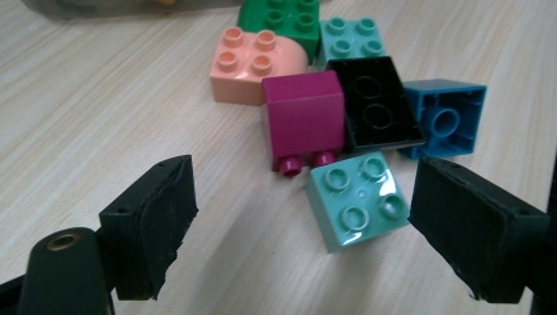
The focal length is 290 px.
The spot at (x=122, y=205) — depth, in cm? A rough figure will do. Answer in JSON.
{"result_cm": 6}
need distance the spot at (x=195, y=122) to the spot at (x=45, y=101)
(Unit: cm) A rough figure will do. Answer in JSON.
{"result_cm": 8}
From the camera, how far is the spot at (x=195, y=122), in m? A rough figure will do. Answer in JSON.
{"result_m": 0.14}
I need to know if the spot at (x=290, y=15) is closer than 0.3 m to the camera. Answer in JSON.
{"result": true}
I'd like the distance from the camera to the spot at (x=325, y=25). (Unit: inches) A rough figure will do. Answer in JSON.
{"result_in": 6}
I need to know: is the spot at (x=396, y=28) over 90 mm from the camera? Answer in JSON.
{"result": true}
